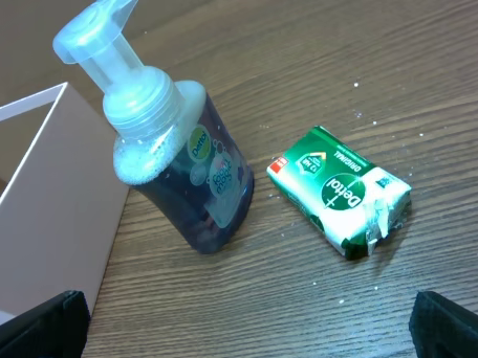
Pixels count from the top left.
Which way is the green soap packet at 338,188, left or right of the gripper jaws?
Right

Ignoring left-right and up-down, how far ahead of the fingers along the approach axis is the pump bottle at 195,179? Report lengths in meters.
0.120 meters

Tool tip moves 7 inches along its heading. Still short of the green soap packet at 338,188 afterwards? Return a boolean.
False

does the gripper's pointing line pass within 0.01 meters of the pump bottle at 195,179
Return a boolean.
False

